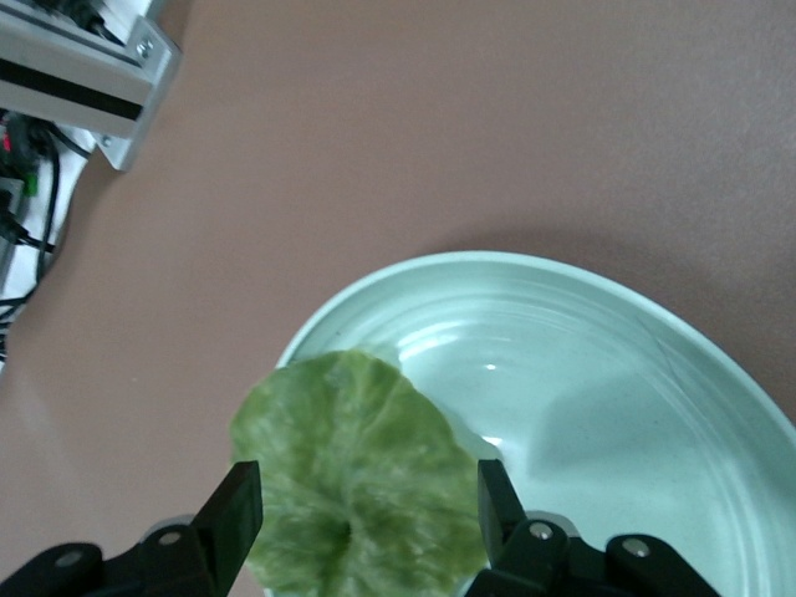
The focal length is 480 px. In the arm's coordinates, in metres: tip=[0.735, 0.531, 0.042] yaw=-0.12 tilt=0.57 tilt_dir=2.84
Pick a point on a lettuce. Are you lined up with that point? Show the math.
Lettuce: at (355, 486)
Spot straight below the gripper: (388, 465)
Offset right in the image ≈ -0.012 m
Offset up in the image ≈ -0.009 m
Image right, in the arm's axes = (cos(yaw), sin(yaw)) = (cos(-0.12), sin(-0.12)) = (0.993, -0.120)
Image up, in the arm's axes = (-sin(yaw), cos(yaw)) = (0.120, 0.993)
Move = offset right × image right + offset up × image up = -0.012 × (0.993, -0.120) + (-0.009) × (0.120, 0.993) = (-0.013, -0.007) m
Goal = tip + move = (0.735, 0.531) + (-0.013, -0.007) = (0.722, 0.524) m
Distance to move = √((-0.013)² + (-0.007)²) = 0.015 m
Lined up (within 0.02 m)? 0.015 < 0.02, so yes
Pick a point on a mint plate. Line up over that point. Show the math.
Mint plate: at (647, 374)
Spot straight below the gripper: (388, 465)
Offset right in the image ≈ 0.083 m
Offset up in the image ≈ 0.037 m
Image right, in the arm's axes = (cos(yaw), sin(yaw)) = (cos(-0.12), sin(-0.12)) = (0.993, -0.120)
Image up, in the arm's axes = (-sin(yaw), cos(yaw)) = (0.120, 0.993)
Move = offset right × image right + offset up × image up = 0.083 × (0.993, -0.120) + 0.037 × (0.120, 0.993) = (0.087, 0.027) m
Goal = tip + move = (0.735, 0.531) + (0.087, 0.027) = (0.822, 0.558) m
Distance to move = √(0.087² + 0.027²) = 0.091 m
Already lined up (within 0.02 m)? 0.091 ≥ 0.02, so no
